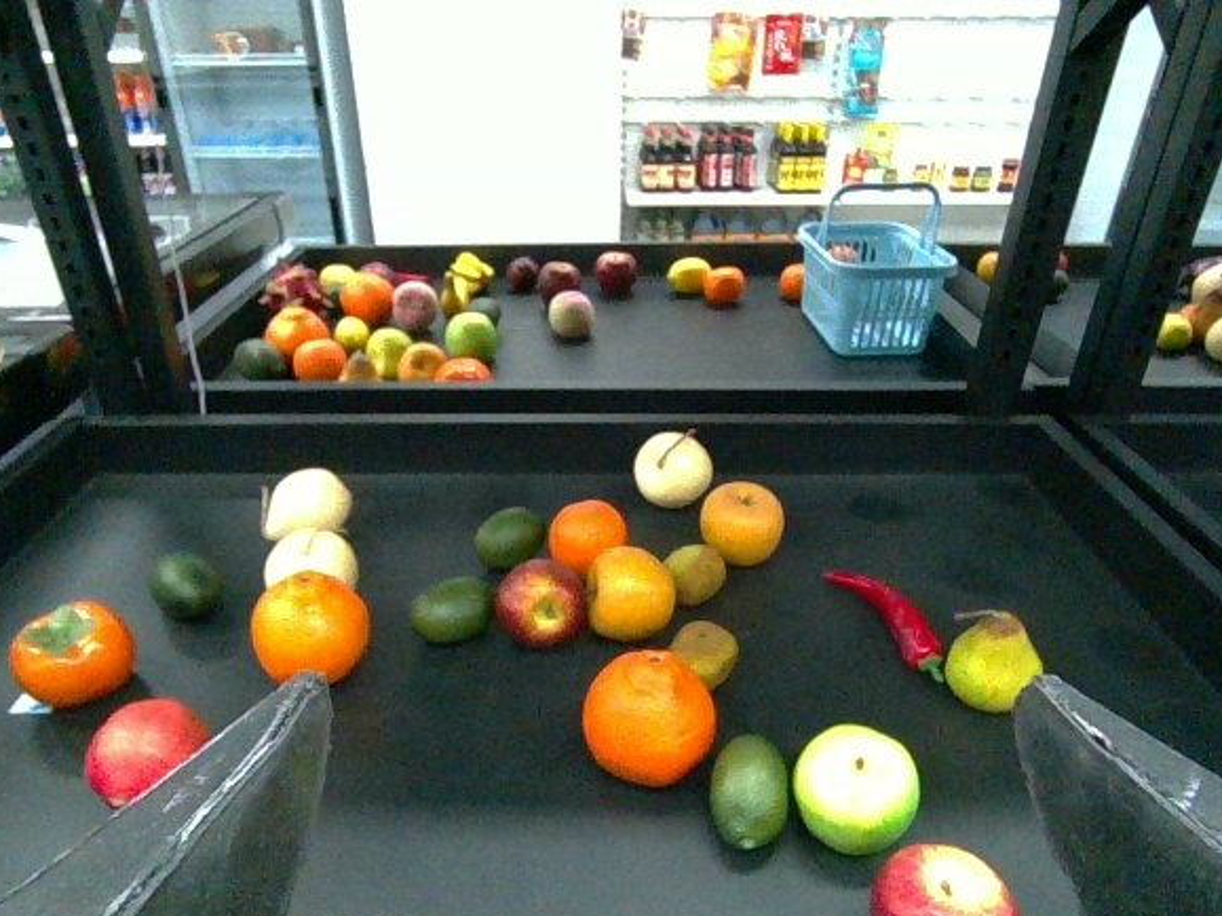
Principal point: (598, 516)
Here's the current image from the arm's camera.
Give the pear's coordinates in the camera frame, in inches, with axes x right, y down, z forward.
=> (12.6, 4.5, 26.5)
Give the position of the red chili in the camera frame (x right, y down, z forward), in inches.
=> (10.7, 3.6, 31.1)
